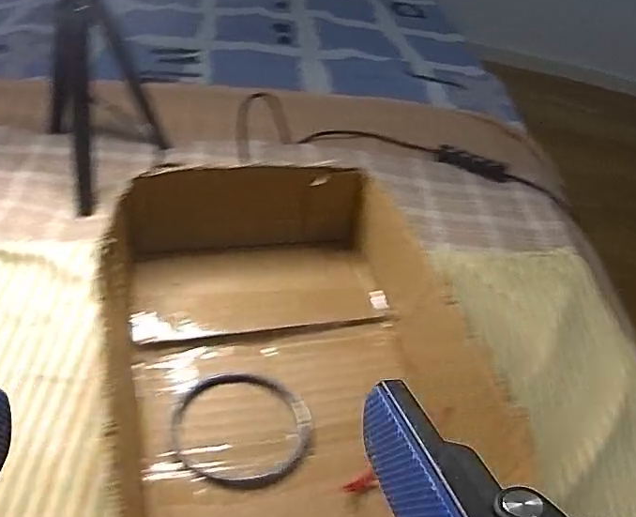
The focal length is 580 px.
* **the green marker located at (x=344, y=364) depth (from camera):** Not in frame.
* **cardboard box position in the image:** (x=135, y=268)
